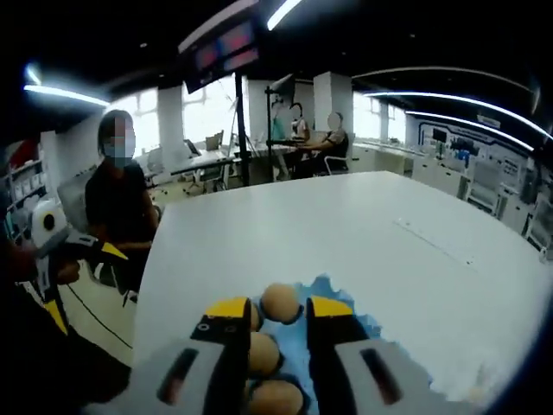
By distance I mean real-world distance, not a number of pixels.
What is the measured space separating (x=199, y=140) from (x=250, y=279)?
438.0cm

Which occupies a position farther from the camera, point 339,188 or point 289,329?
point 339,188

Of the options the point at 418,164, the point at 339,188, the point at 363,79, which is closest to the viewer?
the point at 339,188

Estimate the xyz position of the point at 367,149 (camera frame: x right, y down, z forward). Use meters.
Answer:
(1.573, -1.150, 2.816)

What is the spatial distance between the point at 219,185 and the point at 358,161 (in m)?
2.58

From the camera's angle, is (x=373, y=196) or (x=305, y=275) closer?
(x=305, y=275)

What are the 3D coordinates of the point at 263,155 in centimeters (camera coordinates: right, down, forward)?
(-19.5, -70.7, 211.0)

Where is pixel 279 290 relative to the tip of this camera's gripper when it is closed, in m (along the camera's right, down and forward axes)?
(-0.011, 0.024, 0.050)

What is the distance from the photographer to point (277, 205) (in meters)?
0.52

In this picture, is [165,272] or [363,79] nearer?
[165,272]

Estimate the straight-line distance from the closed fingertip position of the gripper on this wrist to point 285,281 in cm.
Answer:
14.2

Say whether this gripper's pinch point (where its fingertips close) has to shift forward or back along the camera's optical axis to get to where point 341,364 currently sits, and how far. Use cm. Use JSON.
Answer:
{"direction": "back", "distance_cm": 7.8}

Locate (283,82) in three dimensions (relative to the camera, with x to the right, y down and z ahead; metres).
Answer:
(0.045, -1.299, 1.457)

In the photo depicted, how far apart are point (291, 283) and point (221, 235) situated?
7.83 inches

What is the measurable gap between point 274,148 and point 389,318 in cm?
210.6

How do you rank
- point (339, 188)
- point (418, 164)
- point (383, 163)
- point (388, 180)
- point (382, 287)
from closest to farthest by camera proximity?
point (382, 287)
point (339, 188)
point (388, 180)
point (418, 164)
point (383, 163)

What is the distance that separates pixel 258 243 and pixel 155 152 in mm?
4247

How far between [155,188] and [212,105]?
2432 mm

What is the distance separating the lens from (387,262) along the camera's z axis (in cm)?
27.9

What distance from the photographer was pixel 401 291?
0.21 m

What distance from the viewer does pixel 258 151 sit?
209.4cm

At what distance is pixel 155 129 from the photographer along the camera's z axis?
10.622 feet

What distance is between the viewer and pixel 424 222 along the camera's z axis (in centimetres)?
39.0

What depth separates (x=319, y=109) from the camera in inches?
153.28

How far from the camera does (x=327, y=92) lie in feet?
11.31

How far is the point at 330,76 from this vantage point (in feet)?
10.42

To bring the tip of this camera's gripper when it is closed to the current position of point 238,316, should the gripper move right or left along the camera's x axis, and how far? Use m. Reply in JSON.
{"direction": "left", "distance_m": 0.034}
